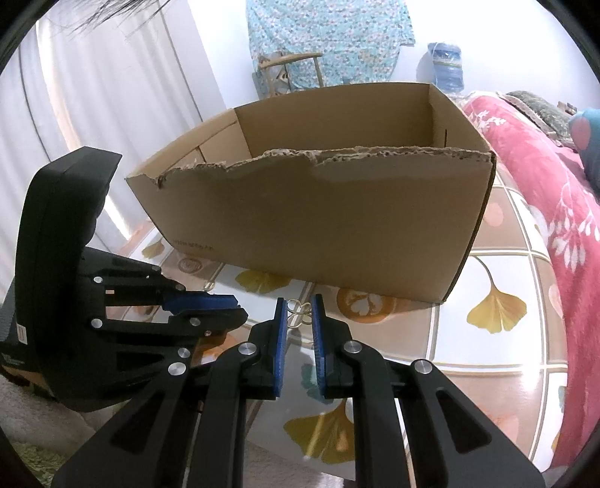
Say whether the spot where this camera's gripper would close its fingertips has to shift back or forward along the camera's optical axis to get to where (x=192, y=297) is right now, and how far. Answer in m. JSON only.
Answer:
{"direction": "forward", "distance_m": 0.024}

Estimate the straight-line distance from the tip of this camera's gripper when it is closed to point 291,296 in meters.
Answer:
0.051

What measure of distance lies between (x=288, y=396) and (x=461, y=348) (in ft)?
0.380

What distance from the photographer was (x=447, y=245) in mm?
101

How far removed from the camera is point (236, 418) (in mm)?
47

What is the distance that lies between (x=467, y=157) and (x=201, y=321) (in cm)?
17.2

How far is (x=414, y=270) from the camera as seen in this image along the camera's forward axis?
0.410 feet

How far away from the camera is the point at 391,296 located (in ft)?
0.511

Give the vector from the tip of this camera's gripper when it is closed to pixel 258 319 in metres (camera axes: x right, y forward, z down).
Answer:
(-0.031, 0.042, 0.019)

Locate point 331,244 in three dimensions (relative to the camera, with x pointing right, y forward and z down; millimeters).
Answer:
(21, 138, -2)

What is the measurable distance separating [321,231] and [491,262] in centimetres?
14.6

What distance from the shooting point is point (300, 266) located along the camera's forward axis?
17.2 cm

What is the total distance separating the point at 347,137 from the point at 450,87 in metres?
1.556

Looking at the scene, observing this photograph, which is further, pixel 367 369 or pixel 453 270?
pixel 453 270

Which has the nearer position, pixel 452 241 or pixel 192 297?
pixel 452 241

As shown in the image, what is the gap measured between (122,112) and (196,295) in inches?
57.05

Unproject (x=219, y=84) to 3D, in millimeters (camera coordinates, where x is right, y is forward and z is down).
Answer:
(-548, 1272, -1163)

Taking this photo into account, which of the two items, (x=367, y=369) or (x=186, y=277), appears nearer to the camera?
(x=367, y=369)

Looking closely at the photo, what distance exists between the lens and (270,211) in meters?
0.136

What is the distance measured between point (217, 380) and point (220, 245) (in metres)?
0.151

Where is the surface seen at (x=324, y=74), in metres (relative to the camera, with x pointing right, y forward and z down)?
(0.224, 1.463, -1.387)

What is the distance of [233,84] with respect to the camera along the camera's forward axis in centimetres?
139.5

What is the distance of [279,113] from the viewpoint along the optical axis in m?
0.298

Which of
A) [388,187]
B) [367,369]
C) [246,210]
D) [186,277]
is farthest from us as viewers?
[186,277]

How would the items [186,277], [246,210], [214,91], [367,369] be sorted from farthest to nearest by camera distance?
[214,91], [186,277], [246,210], [367,369]

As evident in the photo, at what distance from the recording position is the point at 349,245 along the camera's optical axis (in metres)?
0.132

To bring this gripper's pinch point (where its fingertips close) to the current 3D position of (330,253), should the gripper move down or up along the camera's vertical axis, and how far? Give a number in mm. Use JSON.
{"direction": "up", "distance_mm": 33}
